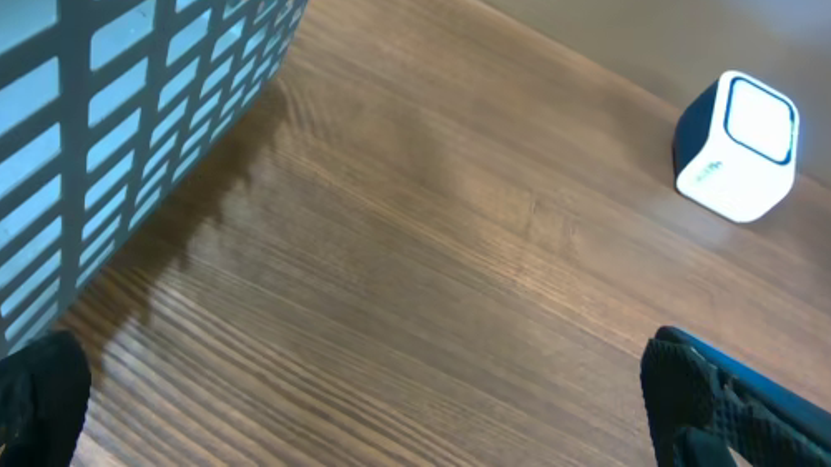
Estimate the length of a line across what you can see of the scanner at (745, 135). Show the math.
Physical size ≈ 13.7 cm
Edge pixels: (706, 207), (771, 88)
Apparent size = √((771 − 706)² + (207 − 88)²) = 136 px
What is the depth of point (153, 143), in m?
0.22
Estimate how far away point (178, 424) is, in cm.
25.6
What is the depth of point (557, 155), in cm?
49.9
